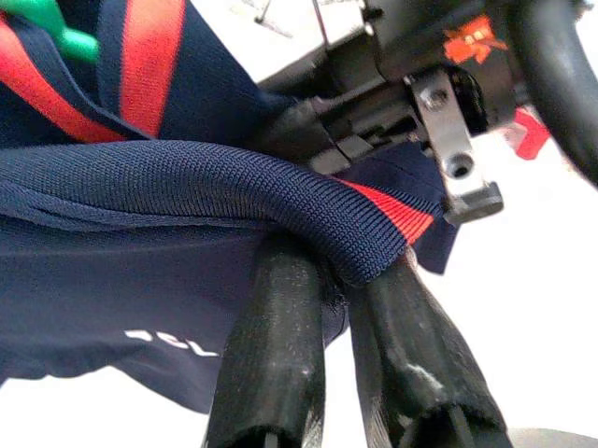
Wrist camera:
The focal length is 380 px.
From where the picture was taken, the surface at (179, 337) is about 0.185 metres away.
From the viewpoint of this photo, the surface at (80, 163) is 0.084 metres away.
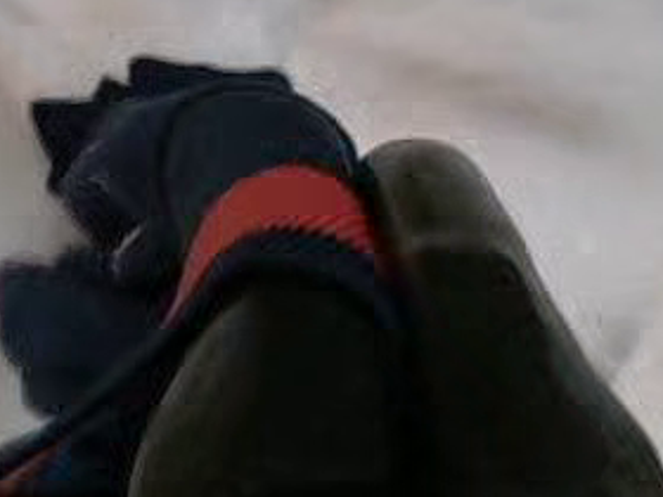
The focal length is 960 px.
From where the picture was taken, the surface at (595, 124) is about 0.756 metres away.
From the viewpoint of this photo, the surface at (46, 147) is 0.660 metres away.
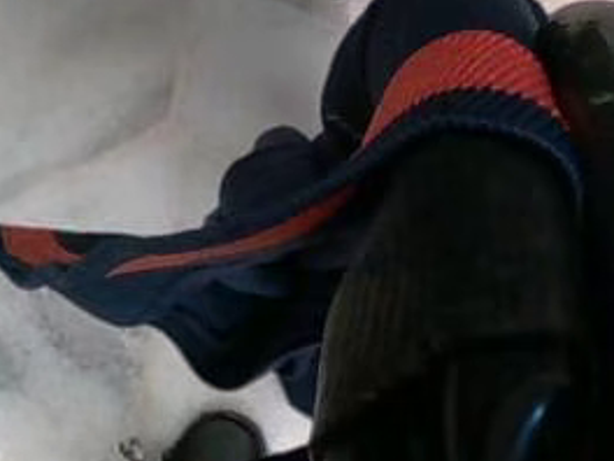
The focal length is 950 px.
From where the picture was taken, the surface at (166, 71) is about 0.674 metres away.
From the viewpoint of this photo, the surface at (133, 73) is 0.675 metres away.
